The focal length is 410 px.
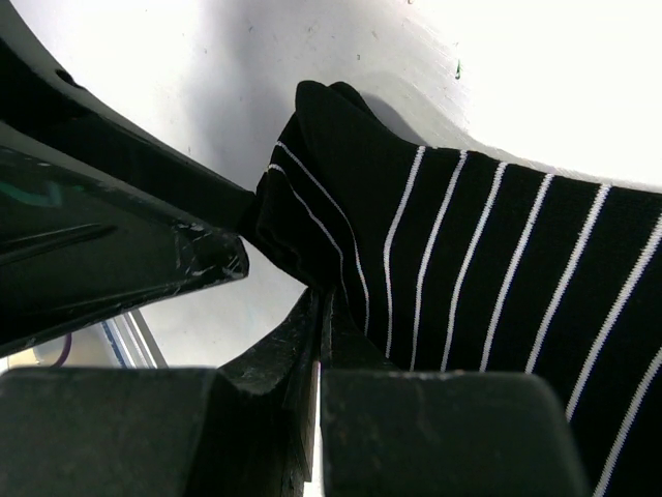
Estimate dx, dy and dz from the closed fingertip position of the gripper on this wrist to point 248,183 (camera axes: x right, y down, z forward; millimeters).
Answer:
(-36, -47, 35)

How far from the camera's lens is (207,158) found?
20.5 centimetres

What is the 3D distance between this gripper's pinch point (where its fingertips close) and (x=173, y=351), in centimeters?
19.0

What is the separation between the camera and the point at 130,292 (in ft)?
0.376

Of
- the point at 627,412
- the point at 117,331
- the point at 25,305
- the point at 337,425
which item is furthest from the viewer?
the point at 117,331

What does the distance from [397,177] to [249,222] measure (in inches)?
2.27

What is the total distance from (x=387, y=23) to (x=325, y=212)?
6.1 cm

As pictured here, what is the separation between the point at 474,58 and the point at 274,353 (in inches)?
3.46

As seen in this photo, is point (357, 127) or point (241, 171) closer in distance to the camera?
point (357, 127)

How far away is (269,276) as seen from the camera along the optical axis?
18.8cm

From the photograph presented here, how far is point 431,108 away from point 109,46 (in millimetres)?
248

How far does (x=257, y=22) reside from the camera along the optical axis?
0.522ft

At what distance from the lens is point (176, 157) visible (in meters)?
0.137

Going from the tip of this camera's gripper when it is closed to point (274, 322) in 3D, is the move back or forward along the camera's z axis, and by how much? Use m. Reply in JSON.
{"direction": "forward", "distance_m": 0.043}

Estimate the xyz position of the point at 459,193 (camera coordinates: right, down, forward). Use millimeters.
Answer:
(32, -14, 108)

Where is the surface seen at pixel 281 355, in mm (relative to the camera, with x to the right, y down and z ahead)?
(-12, 23, 84)

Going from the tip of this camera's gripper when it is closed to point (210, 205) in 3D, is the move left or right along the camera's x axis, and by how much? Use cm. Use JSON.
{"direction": "left", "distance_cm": 4.0}

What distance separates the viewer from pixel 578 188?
0.296 feet

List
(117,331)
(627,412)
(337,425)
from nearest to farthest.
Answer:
(337,425), (627,412), (117,331)

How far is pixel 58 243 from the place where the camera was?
106 millimetres

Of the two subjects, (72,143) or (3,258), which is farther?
(72,143)

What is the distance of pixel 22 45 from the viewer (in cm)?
12.7

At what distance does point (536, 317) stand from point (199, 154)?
0.176 m

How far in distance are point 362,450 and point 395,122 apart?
0.360 feet

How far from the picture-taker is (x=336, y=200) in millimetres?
134

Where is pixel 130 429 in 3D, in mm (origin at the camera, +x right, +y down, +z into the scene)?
(-16, 14, 31)
